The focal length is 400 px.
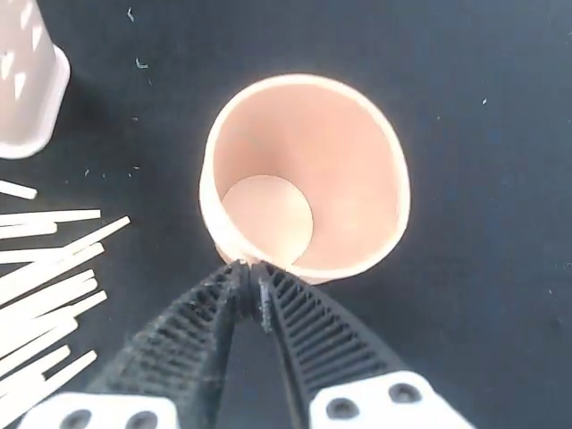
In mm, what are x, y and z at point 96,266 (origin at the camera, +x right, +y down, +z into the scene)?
(-108, 28, 220)

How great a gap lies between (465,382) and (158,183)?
23.1cm

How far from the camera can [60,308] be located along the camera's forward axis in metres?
0.21

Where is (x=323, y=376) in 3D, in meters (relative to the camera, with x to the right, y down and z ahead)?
(0.006, 0.034, 0.086)

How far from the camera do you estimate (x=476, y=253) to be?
0.938ft

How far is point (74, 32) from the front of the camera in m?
0.24

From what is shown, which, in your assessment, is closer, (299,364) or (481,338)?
(299,364)

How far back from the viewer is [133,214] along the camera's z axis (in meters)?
0.23

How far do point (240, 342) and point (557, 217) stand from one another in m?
0.26

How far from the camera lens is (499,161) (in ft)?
1.01

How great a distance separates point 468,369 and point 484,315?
38 millimetres

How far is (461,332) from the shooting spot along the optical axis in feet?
0.89

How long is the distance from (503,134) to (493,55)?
6.7 centimetres

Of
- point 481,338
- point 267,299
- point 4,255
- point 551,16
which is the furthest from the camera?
point 551,16

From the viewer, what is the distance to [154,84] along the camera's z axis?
0.25 meters

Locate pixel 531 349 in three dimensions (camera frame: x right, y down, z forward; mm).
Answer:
(164, 94, 282)

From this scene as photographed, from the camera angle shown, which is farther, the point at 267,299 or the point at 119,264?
the point at 119,264

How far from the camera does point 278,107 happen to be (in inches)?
6.52

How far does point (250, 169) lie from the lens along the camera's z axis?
0.720ft

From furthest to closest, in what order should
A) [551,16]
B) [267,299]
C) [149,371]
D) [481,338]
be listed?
[551,16] > [481,338] > [267,299] > [149,371]

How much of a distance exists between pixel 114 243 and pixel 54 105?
0.09 metres

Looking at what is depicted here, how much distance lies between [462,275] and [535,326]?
67mm

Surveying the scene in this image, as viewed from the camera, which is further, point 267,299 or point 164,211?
point 164,211
